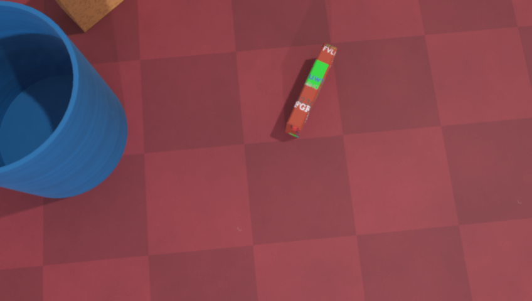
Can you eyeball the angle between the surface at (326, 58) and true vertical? ~90°
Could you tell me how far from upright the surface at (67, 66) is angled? ~1°
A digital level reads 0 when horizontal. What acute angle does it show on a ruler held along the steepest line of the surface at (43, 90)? ~0°
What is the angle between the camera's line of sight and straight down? ~13°
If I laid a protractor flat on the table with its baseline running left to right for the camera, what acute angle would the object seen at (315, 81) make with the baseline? ~66°
